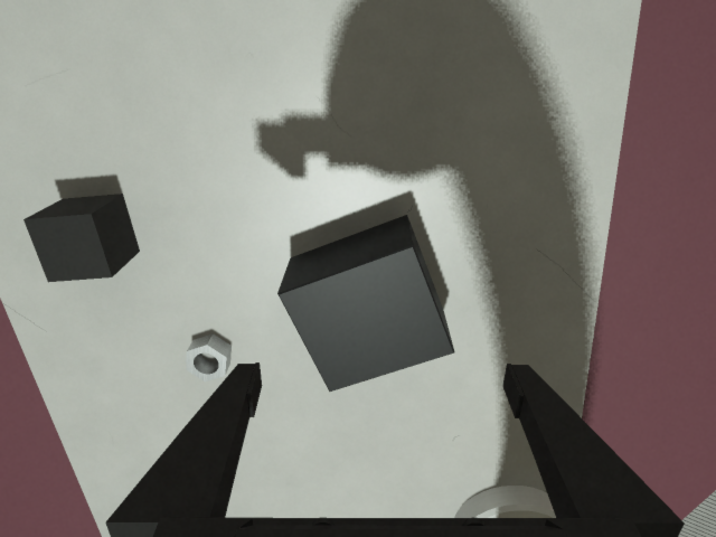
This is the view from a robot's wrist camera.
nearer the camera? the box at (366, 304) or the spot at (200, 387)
box at (366, 304)
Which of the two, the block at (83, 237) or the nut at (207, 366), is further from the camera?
nut
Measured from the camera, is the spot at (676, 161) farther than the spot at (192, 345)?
No.
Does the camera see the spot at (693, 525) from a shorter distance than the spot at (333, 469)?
No.
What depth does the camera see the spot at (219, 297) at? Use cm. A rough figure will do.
32
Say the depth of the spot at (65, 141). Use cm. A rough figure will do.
28
